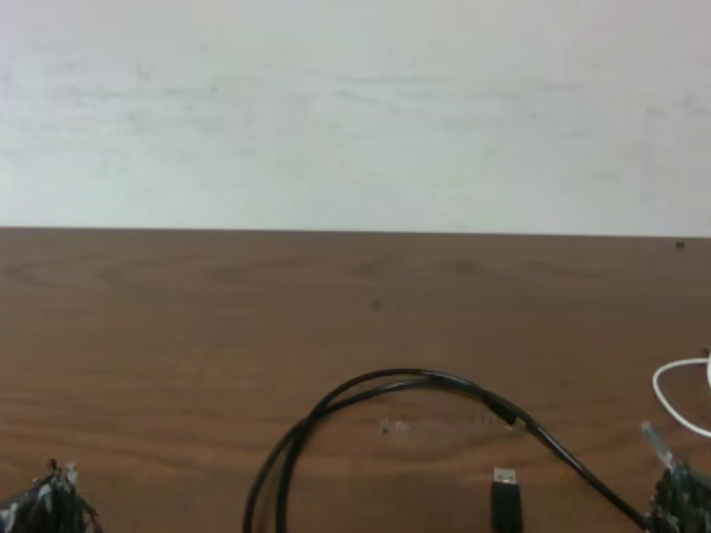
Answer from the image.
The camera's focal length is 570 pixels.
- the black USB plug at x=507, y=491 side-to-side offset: 8 cm to the right
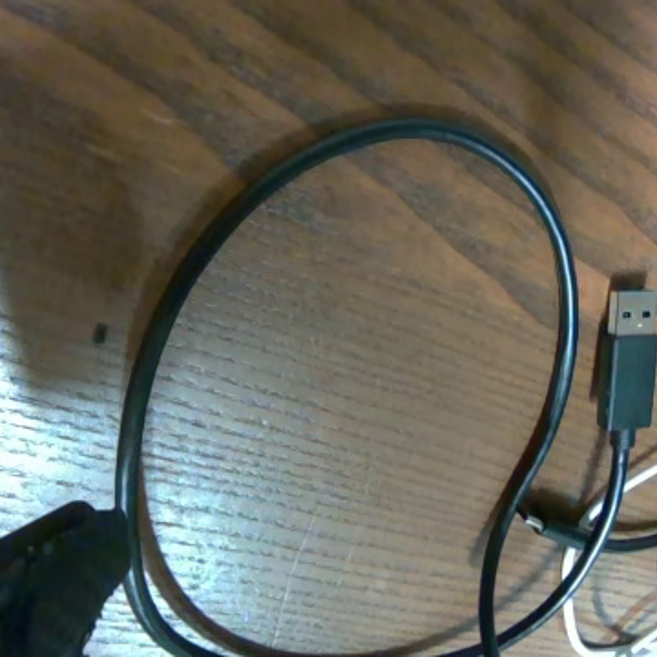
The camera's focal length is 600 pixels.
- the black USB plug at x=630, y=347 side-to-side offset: 7 cm to the right
